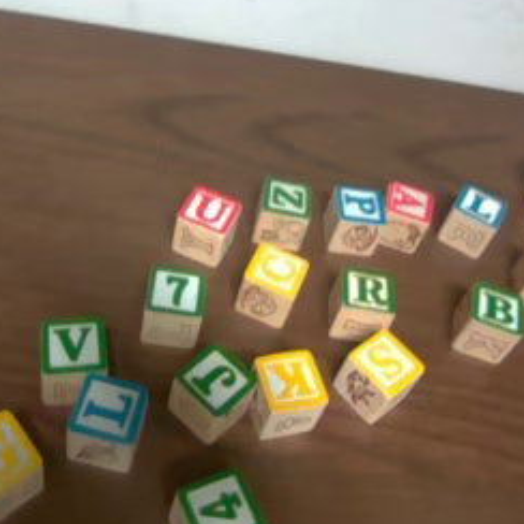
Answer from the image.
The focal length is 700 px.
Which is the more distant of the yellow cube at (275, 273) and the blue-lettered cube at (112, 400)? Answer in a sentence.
Between the yellow cube at (275, 273) and the blue-lettered cube at (112, 400), the object deeper in the scene is the yellow cube.
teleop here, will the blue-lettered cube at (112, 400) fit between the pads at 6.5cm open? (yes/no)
Yes
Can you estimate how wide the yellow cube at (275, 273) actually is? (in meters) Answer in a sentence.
From the image, the width of the yellow cube at (275, 273) is estimated at 0.03m.
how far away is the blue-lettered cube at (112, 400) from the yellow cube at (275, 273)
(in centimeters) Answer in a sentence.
distance from the yellow cube at (275, 273) to the blue-lettered cube at (112, 400) is roughly 11cm
